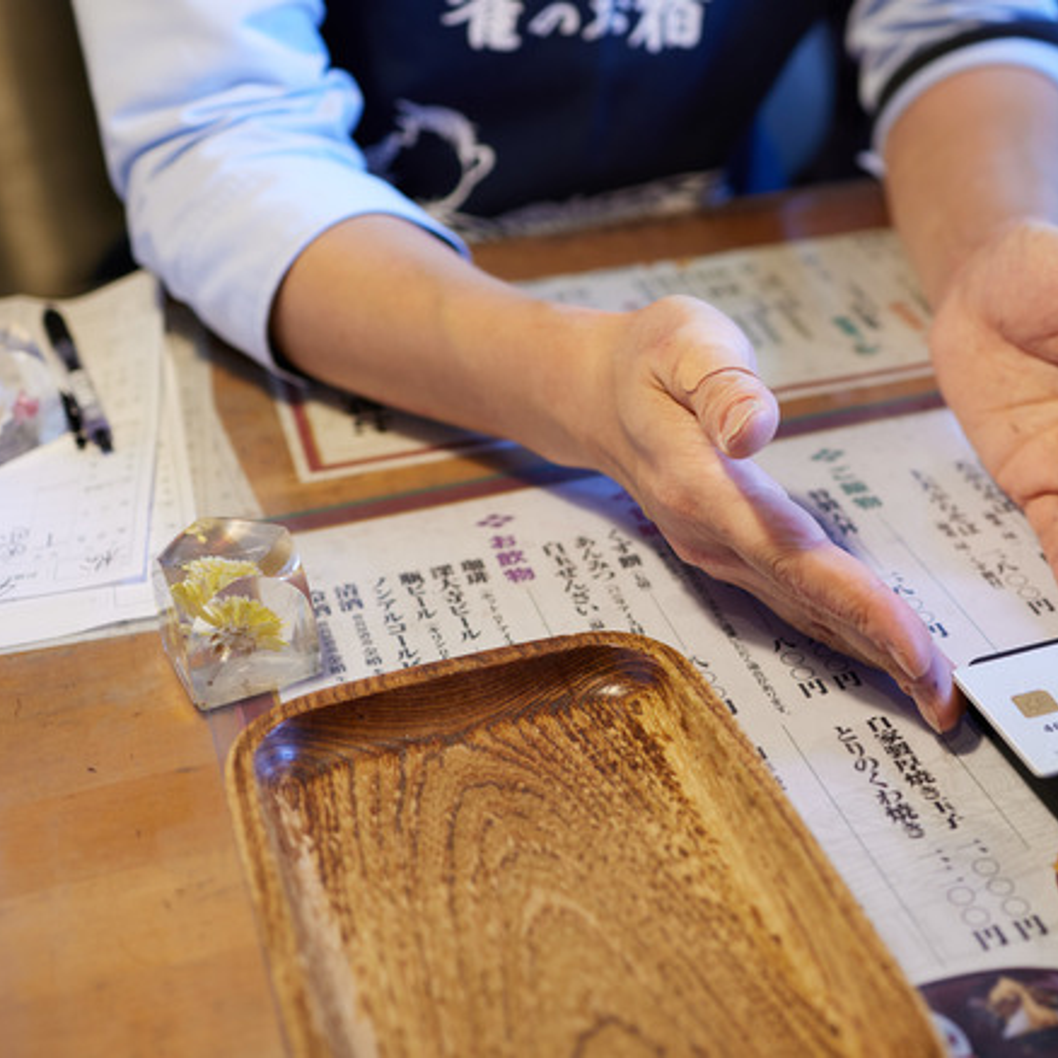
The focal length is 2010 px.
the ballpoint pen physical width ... 0.012 m
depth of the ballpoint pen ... 0.755 m
